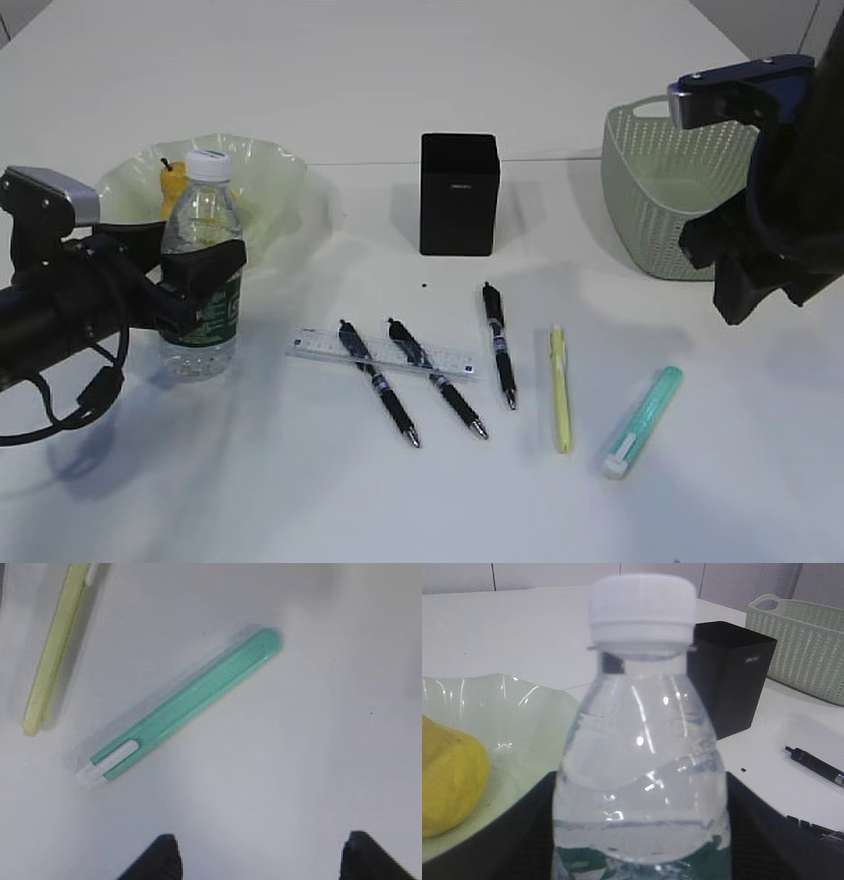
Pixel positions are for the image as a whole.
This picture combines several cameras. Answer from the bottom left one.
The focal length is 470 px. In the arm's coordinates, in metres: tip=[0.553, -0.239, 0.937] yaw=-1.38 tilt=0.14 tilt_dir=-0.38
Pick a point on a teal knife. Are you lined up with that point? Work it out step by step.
Teal knife: pixel (180, 709)
Going straight down, the gripper lands at: (233, 715)
Gap right in the picture ≈ -0.028 m
Gap up in the picture ≈ 0.005 m
Picture right, in the arm's axes = (cos(yaw), sin(yaw)) = (cos(-1.38), sin(-1.38)) = (0.190, -0.982)
Picture up, in the arm's axes = (-sin(yaw), cos(yaw)) = (0.982, 0.190)
Move = gap right × picture right + gap up × picture up = -0.028 × (0.190, -0.982) + 0.005 × (0.982, 0.190) = (0.000, 0.028) m
Goal = tip + move = (0.553, -0.239) + (0.000, 0.028) = (0.553, -0.211) m
Distance to move = √(0.000² + 0.028²) = 0.028 m
Lined up (within 0.02 m)? 0.028 ≥ 0.02, so no
